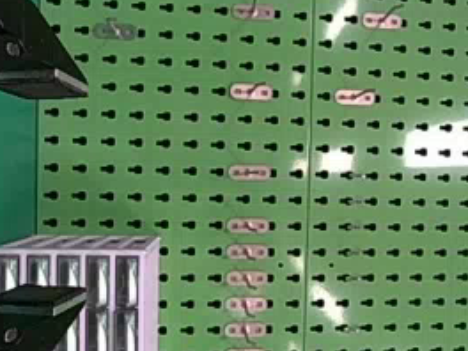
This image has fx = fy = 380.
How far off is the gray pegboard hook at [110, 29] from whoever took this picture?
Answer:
66.8cm
